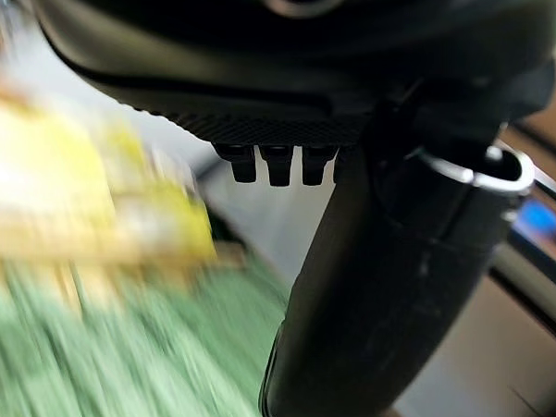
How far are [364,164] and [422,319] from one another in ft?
0.109

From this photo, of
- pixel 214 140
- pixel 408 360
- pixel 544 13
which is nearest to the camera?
pixel 544 13

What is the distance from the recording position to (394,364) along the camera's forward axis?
60 mm

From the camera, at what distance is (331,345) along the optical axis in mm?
62

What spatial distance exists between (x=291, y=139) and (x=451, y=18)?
5.1 centimetres

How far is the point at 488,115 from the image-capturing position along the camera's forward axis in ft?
0.156

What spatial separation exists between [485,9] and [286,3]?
2.8 cm

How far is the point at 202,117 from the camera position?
0.073 metres

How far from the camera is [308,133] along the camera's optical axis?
7.8 cm

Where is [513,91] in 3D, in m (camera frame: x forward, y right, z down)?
(0.046, 0.041, -0.020)

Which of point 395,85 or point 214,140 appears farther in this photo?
point 214,140

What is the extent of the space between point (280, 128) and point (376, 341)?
57 mm

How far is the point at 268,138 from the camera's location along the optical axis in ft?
0.286

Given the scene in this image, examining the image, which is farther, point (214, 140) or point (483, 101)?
point (214, 140)

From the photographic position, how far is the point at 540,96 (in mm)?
48

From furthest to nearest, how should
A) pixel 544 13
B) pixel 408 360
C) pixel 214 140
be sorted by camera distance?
pixel 214 140, pixel 408 360, pixel 544 13

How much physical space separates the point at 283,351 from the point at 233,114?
64 millimetres

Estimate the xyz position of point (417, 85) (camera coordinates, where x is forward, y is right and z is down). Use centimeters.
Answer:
(4.8, 2.4, -2.1)

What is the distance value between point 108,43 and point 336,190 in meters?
0.051

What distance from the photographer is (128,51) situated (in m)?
0.052

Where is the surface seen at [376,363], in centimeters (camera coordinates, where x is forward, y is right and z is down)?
(6.1, 2.2, 3.5)

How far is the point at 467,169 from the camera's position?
0.155ft
